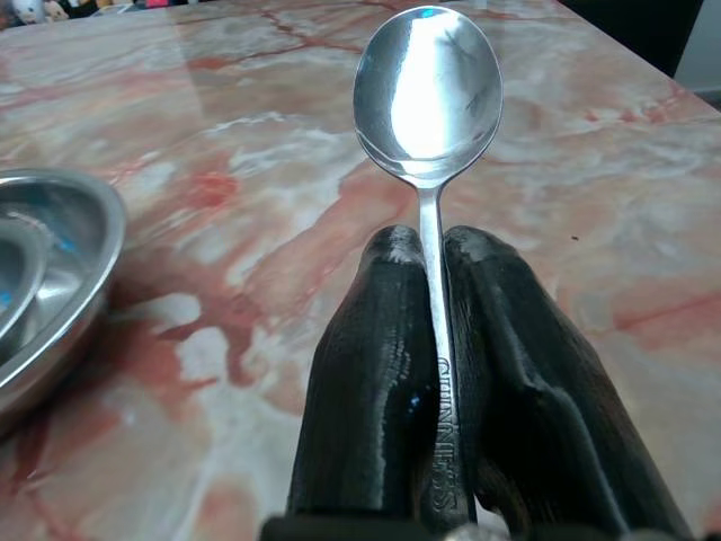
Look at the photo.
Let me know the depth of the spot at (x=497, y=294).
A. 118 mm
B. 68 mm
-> B. 68 mm
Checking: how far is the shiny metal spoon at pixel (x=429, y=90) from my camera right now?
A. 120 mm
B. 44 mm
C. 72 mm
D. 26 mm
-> A. 120 mm
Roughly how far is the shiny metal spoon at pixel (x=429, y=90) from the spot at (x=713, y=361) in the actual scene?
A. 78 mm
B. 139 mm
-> B. 139 mm
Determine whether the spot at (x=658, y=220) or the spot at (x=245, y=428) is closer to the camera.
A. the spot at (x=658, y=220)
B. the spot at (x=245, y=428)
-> B. the spot at (x=245, y=428)
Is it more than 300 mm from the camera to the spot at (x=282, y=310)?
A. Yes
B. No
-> B. No
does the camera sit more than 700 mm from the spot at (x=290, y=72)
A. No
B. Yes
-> A. No
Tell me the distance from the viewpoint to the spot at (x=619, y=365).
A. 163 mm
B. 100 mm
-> A. 163 mm
